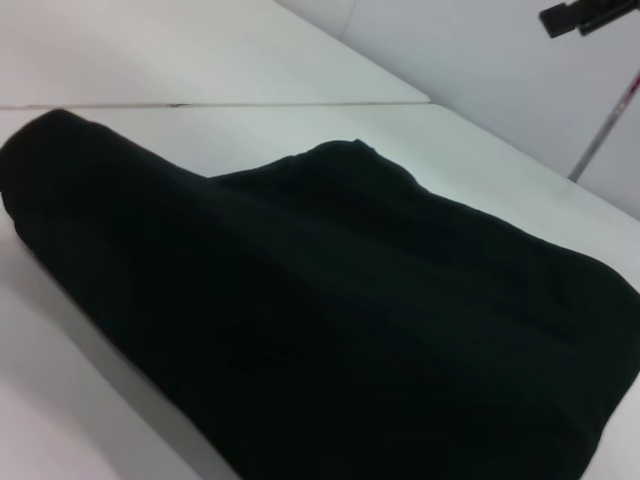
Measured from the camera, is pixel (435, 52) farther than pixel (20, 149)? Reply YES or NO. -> YES
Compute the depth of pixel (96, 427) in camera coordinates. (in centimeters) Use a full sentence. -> The camera sees pixel (96, 427) at a depth of 19.6 centimeters.
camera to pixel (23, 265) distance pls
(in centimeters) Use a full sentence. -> Seen from the camera, pixel (23, 265) lies at a depth of 24.4 centimeters.
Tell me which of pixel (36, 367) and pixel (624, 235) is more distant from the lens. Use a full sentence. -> Between pixel (36, 367) and pixel (624, 235), the greater distance from the camera belongs to pixel (624, 235).
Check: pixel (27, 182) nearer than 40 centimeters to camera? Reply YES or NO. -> YES
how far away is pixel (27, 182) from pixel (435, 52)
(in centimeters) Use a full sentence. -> The straight-line distance between pixel (435, 52) and pixel (27, 182) is 67.0 centimeters.
